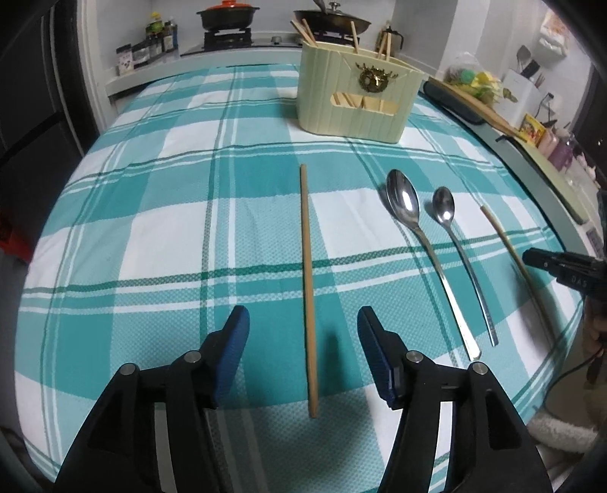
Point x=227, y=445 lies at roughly 99 mm from the camera.
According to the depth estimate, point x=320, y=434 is 109 mm from the camera.
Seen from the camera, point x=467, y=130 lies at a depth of 451 mm.
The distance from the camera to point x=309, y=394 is 124 mm.
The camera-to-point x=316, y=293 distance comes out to 164 mm.
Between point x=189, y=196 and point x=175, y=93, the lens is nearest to point x=189, y=196.
